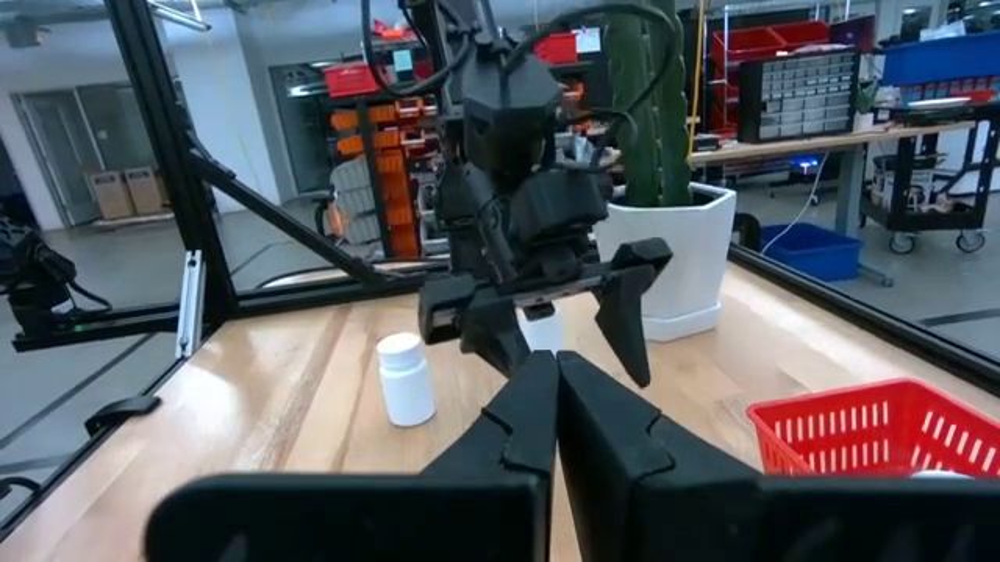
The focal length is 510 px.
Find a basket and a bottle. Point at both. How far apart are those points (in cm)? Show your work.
Basket: pixel (883, 428), depth ≈ 30.9 cm
Bottle: pixel (408, 392), depth ≈ 41.7 cm
Difference across the image ≈ 31.2 cm
Depth difference = 41.7 − 30.9 = 10.8 cm
Total distance = √(difference across the image² + depth difference²) = √(31.2² + 10.8²) = 33.0 cm
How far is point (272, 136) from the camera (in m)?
4.65
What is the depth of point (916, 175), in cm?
286.8
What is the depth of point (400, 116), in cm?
271.2
